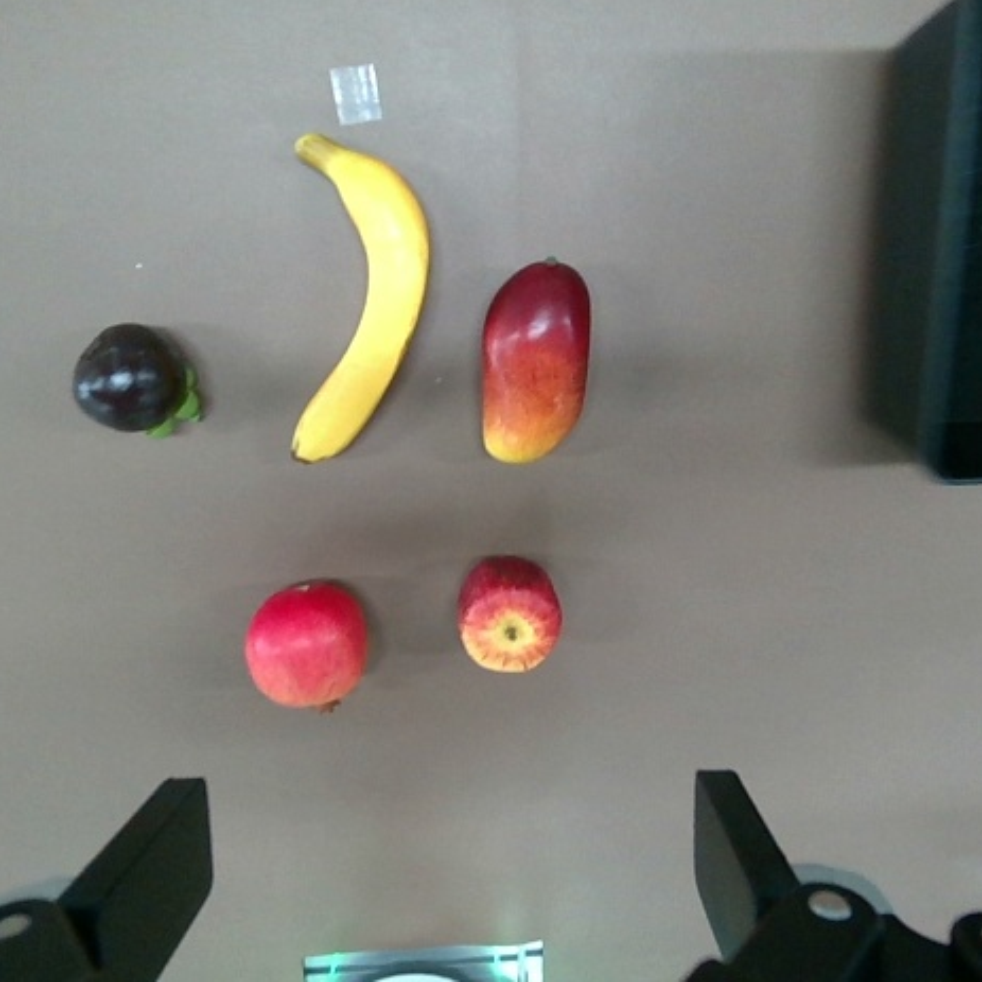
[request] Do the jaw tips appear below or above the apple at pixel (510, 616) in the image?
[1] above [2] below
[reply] [2] below
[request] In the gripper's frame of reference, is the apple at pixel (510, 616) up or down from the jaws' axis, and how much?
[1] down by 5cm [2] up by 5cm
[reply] [1] down by 5cm
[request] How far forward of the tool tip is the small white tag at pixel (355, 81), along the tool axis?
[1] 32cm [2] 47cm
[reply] [1] 32cm
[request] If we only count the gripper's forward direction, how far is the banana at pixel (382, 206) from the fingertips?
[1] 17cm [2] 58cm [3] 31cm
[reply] [3] 31cm
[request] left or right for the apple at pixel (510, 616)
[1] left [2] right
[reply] [2] right
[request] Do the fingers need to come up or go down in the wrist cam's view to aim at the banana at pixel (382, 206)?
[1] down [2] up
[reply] [2] up
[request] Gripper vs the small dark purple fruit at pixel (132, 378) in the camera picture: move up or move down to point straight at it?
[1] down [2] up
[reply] [2] up
